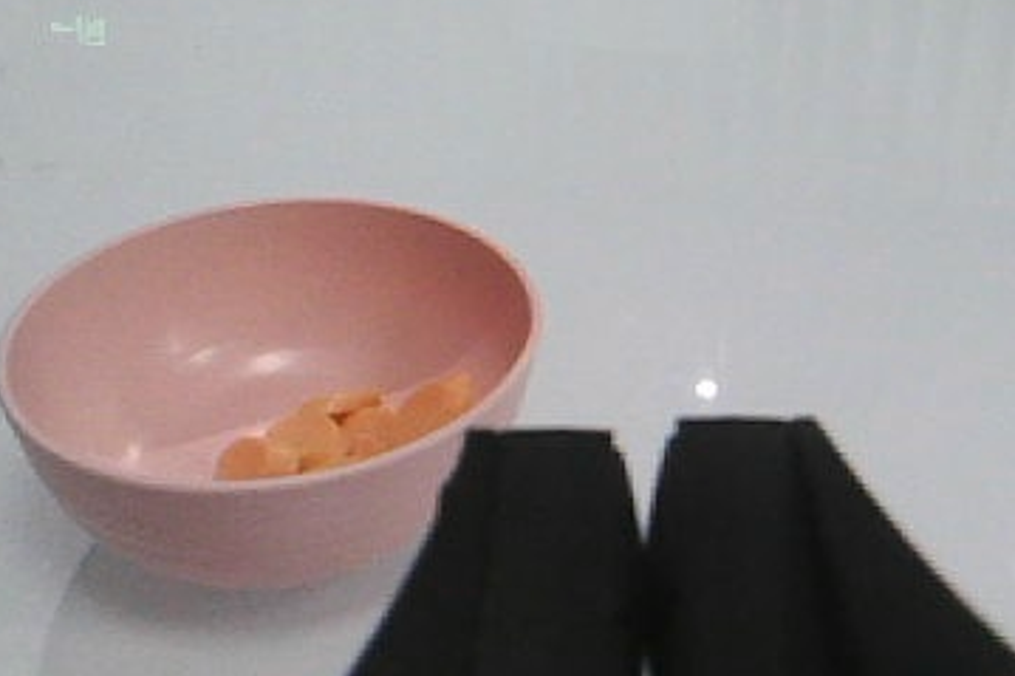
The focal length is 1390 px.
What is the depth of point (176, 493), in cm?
30.1
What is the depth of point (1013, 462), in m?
0.411
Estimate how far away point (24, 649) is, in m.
0.333
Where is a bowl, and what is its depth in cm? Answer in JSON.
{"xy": [196, 329], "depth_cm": 38.0}
